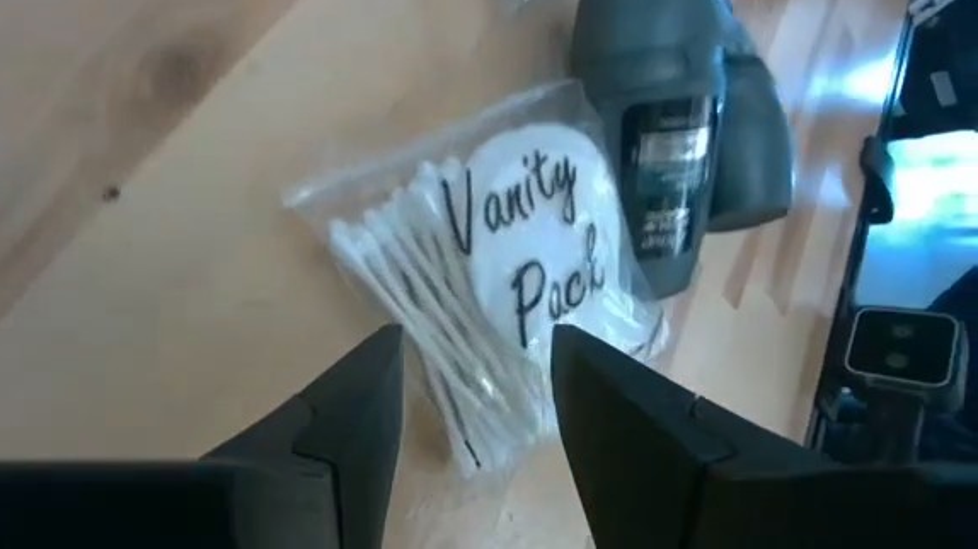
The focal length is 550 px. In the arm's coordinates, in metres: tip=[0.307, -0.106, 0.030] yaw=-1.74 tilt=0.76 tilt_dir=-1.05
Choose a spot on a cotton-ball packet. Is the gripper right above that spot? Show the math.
Cotton-ball packet: pixel (479, 242)
Going straight down, the gripper lands at: (410, 338)
Error right in the picture ~ 0.010 m
Error up in the picture ~ 0.022 m
Picture right, in the arm's axes = (cos(yaw), sin(yaw)) = (cos(-1.74), sin(-1.74)) = (-0.168, -0.986)
Picture up, in the arm's axes = (-sin(yaw), cos(yaw)) = (0.986, -0.168)
Move = error right * picture right + error up * picture up = 0.010 * (-0.168, -0.986) + 0.022 * (0.986, -0.168) = (0.020, -0.014) m
Goal = tip + move = (0.307, -0.106) + (0.020, -0.014) = (0.327, -0.120) m
Length of the move = sqrt(0.020**2 + (-0.014)**2) = 0.024 m
Lined up (within 0.02 m)? 0.024 >= 0.02, so no
